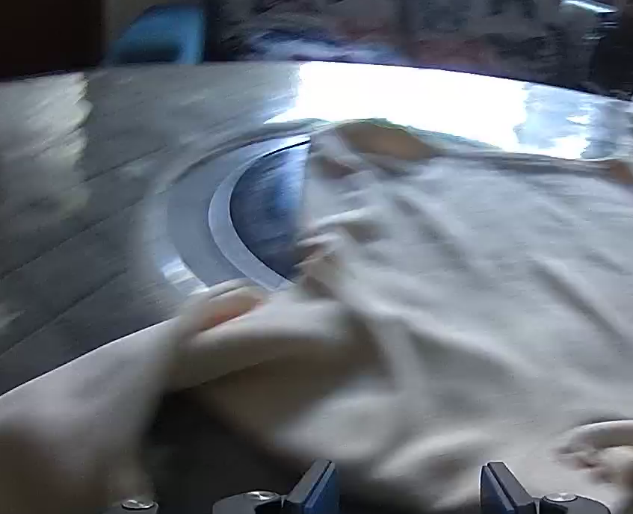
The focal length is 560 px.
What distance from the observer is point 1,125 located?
18.03 inches

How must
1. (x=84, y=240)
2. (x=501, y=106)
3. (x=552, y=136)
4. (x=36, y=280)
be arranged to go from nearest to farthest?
(x=36, y=280) → (x=84, y=240) → (x=552, y=136) → (x=501, y=106)

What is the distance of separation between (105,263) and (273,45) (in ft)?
4.818

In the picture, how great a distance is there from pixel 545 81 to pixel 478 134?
162.7 centimetres

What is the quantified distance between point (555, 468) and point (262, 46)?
161.4 centimetres

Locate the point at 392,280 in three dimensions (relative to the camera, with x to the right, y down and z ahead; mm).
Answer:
(38, 12, 274)

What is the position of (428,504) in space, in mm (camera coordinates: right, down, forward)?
(34, 79, 161)

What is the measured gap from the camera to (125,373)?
0.596 ft

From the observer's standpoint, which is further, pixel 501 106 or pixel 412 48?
pixel 412 48

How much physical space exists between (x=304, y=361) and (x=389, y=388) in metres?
0.034

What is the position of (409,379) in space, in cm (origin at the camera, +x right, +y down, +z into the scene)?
(3.5, 4.7, 20.6)

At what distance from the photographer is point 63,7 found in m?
1.857

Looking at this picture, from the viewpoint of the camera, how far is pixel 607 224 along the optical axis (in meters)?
0.344

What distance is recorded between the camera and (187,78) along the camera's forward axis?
0.555 metres

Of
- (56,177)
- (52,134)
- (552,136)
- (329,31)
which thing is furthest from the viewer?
(329,31)

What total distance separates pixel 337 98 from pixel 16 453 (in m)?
0.437

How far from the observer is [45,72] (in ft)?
6.481

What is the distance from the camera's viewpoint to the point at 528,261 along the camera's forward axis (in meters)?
0.301

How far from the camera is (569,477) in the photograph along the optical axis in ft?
0.525

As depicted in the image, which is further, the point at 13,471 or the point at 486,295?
the point at 486,295

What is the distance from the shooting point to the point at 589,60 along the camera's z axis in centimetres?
164.2

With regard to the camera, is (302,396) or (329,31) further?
(329,31)

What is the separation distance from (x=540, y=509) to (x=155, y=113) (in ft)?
1.497
